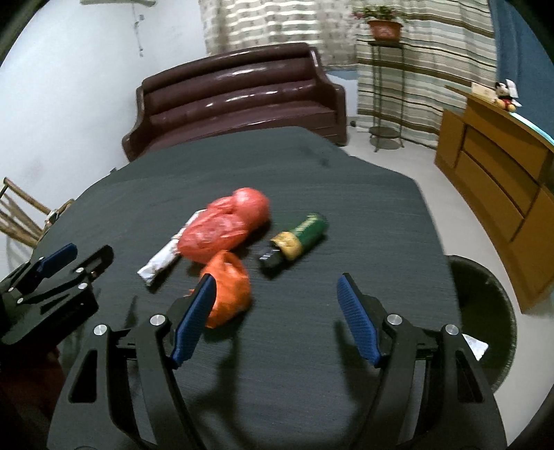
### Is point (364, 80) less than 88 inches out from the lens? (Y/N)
Y.

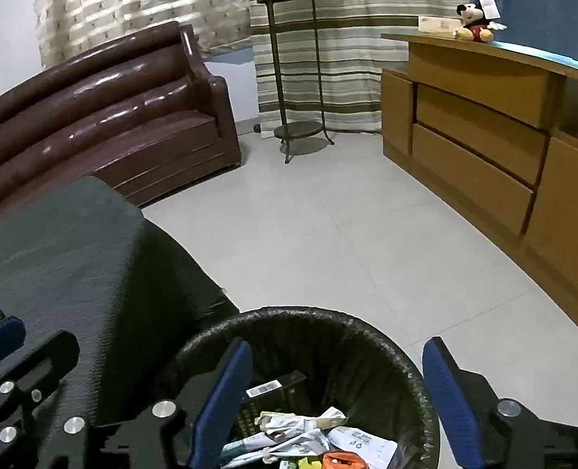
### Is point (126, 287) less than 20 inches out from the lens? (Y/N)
Y.

